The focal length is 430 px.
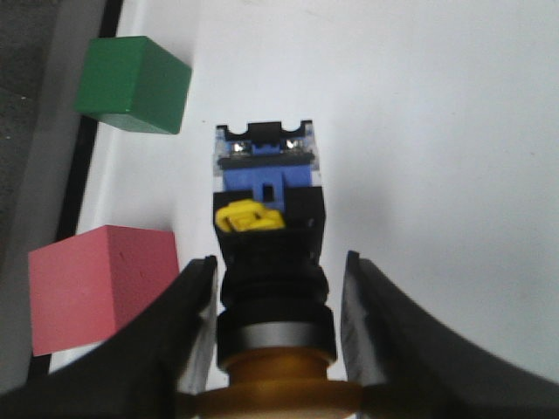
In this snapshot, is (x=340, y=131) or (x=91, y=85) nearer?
(x=340, y=131)

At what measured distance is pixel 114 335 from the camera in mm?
75

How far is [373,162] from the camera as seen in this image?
238 millimetres

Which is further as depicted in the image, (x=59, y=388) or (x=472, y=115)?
(x=472, y=115)

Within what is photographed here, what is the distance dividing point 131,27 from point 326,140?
196mm

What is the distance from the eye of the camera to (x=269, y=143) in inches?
4.60

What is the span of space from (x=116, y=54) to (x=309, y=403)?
0.25 meters

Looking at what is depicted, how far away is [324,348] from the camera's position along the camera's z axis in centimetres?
9.6

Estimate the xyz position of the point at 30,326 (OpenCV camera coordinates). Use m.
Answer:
(-0.172, 0.094, 0.297)

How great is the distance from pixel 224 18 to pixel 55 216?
0.18 meters

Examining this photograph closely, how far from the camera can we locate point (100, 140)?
0.33 m

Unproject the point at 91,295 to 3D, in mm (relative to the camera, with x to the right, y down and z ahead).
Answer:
(-102, 57, 232)

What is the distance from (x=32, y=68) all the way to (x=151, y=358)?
0.908 feet

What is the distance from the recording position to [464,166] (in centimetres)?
21.7

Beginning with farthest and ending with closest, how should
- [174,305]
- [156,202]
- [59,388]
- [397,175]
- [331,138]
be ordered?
[156,202]
[331,138]
[397,175]
[174,305]
[59,388]

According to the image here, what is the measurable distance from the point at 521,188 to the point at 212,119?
0.618 ft

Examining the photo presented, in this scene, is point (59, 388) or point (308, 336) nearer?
point (59, 388)

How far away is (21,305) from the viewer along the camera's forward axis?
0.947ft

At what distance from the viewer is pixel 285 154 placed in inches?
4.48

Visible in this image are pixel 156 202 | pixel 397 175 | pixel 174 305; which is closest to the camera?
pixel 174 305

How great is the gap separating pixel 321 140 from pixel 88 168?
0.19 metres

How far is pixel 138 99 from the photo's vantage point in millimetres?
263

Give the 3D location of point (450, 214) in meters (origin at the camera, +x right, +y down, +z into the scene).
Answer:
(0.086, 0.012, 0.217)
